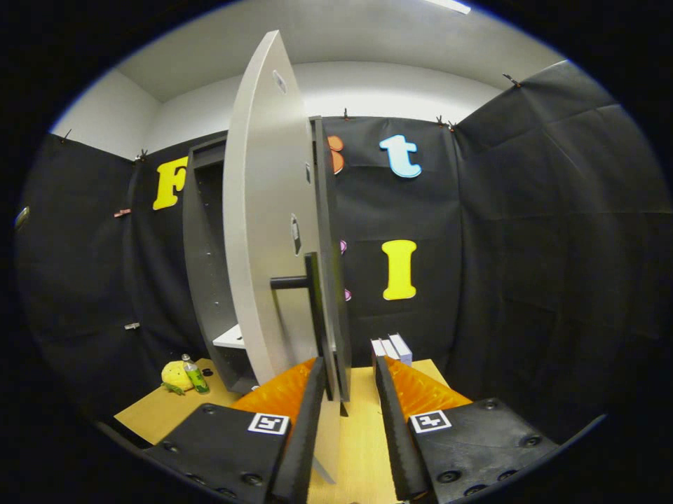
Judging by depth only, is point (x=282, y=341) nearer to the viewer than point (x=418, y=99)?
yes

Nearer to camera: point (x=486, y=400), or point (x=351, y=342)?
point (x=486, y=400)

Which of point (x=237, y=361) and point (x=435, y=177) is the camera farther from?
point (x=435, y=177)

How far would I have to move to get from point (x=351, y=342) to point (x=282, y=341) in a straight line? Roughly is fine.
918 mm

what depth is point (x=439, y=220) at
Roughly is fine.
949 mm

